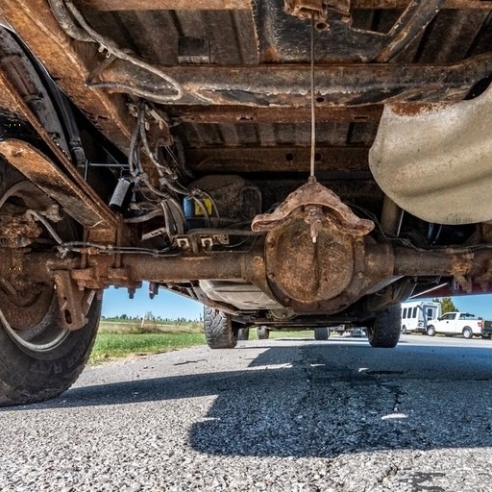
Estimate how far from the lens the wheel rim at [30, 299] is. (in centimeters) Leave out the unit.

149.7

